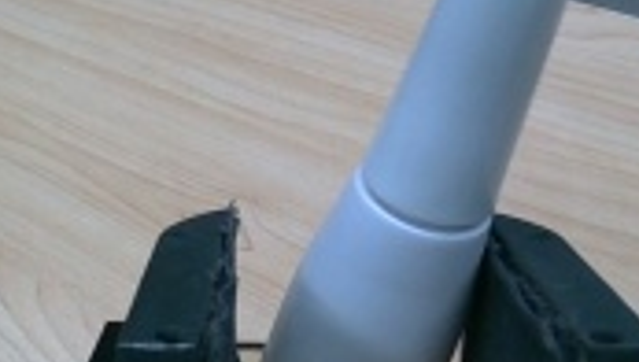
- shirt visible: No
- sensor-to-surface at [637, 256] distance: 10.4 inches
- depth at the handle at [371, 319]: 3.4 inches
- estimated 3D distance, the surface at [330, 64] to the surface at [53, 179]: 4.9 inches
